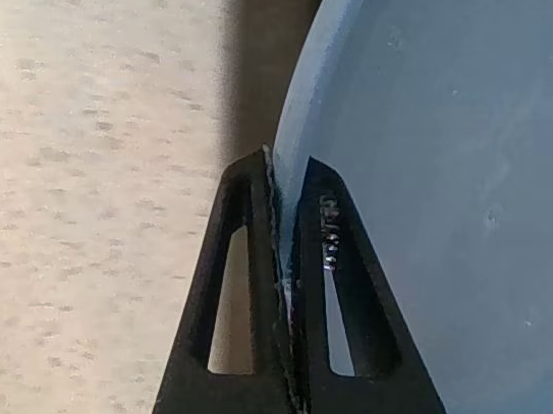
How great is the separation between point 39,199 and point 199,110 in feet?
0.20

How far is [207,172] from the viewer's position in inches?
8.11

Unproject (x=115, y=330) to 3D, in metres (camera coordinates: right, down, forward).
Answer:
(-0.054, 0.041, 0.217)

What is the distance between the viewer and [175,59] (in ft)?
0.66

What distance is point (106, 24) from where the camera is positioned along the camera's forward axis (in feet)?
0.66

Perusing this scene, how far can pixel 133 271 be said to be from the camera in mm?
213

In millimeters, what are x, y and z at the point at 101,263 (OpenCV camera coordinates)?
(-58, 19, 214)

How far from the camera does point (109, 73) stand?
0.20 metres

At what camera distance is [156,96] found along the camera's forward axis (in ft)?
0.67

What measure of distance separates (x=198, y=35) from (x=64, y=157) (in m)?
0.06

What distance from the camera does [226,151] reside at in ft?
0.67

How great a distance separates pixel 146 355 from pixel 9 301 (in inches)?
2.01

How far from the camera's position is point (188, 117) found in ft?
0.67

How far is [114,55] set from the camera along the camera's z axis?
202 mm

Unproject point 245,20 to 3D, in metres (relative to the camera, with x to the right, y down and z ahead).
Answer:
(-0.010, -0.057, 0.202)
